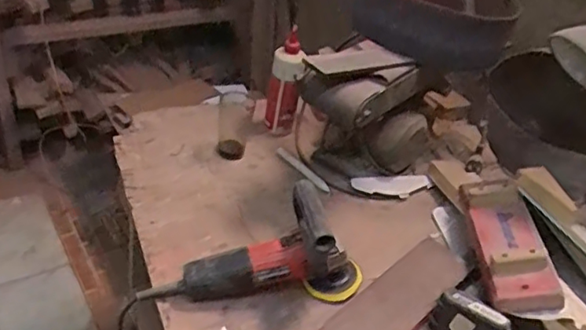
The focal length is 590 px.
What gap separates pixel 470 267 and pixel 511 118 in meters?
0.45

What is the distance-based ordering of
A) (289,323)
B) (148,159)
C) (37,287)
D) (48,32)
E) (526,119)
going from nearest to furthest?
(289,323), (148,159), (526,119), (37,287), (48,32)

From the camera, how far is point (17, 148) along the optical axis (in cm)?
234.5

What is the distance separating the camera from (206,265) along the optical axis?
86.6 cm

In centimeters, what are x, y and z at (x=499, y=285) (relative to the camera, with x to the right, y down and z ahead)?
(30.3, 17.7, 87.0)

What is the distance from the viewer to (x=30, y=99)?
1920 millimetres

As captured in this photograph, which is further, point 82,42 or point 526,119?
point 82,42

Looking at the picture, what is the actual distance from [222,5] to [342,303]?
4.852ft

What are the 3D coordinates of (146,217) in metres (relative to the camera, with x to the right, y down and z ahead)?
(-0.249, 0.089, 1.006)

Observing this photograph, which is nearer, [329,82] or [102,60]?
[329,82]

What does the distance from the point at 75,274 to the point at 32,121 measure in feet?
2.78

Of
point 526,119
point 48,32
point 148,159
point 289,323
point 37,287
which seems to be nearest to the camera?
point 289,323

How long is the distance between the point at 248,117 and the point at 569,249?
633mm

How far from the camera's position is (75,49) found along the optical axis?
204.8cm

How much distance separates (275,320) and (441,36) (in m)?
0.59

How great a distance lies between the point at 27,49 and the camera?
2.06 metres

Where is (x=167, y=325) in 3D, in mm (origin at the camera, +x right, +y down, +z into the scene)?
(-179, 230, 849)

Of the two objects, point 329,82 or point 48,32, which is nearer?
point 329,82

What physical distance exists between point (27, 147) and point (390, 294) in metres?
1.85

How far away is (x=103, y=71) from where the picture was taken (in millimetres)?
2148

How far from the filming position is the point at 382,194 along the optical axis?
1132mm

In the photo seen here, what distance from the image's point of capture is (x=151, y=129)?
1.23 meters

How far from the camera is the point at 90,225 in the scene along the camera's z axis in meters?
2.05
